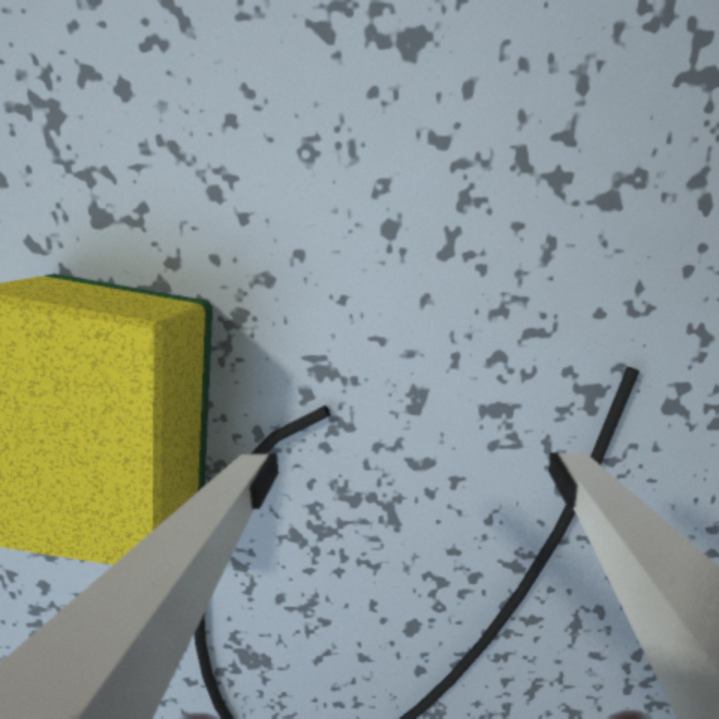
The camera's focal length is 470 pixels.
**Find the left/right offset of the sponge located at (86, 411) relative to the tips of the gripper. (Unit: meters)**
0.110 meters left

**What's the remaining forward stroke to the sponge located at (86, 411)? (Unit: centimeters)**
Approximately 4.5 centimeters

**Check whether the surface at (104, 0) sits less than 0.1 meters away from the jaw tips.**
No

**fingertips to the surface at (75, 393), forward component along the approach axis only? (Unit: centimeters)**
Approximately 4.5 centimeters

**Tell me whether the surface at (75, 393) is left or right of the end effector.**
Left

